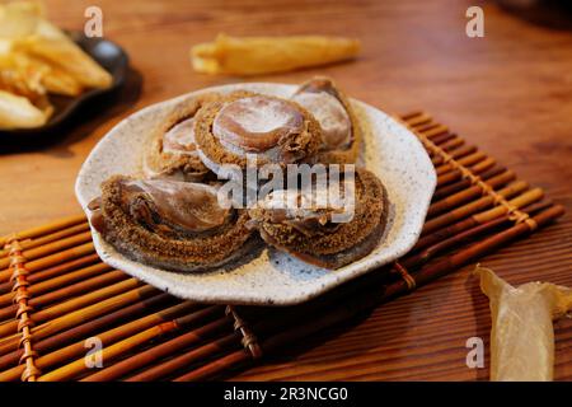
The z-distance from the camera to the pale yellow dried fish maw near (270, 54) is 27.6 in.
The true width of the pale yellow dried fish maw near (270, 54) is 1.1 in.
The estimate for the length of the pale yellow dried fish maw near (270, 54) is 5.4 in.
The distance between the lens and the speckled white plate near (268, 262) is 17.6 in.
